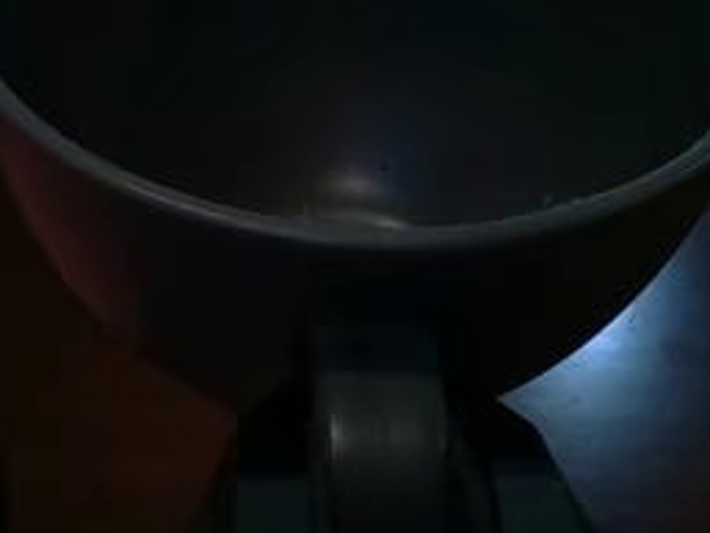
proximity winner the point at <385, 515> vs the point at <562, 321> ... the point at <385, 515>
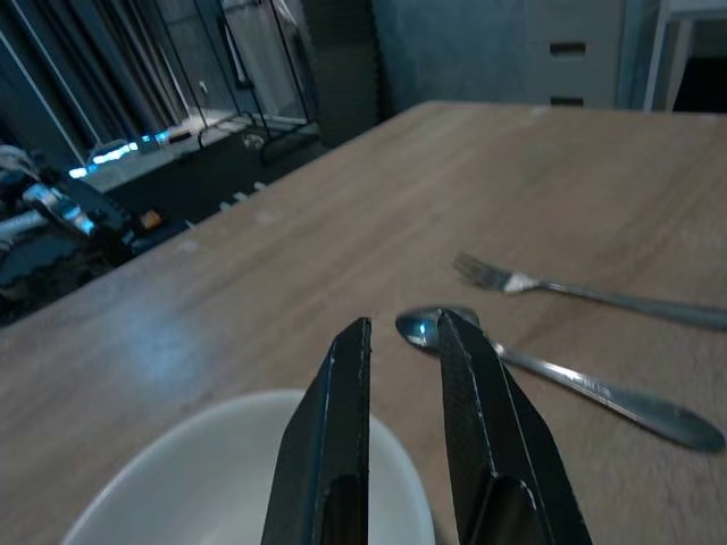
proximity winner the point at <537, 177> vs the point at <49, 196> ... the point at <537, 177>
